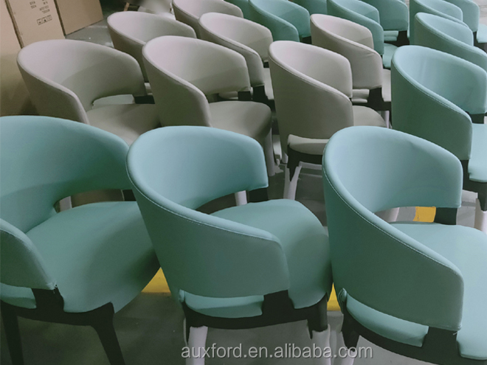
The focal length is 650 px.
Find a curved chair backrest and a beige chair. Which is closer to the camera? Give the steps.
Curved chair backrest: pixel (378, 241), depth ≈ 172.9 cm
Beige chair: pixel (312, 103), depth ≈ 264.0 cm
Depths: 172.9 < 264.0
Closer to the camera: curved chair backrest
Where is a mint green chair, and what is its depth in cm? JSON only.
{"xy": [450, 116], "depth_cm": 244.0}
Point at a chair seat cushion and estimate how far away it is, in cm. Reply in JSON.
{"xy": [478, 293], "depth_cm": 197.3}
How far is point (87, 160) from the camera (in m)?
2.294
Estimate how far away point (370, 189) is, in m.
2.103
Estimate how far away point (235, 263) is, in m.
1.826
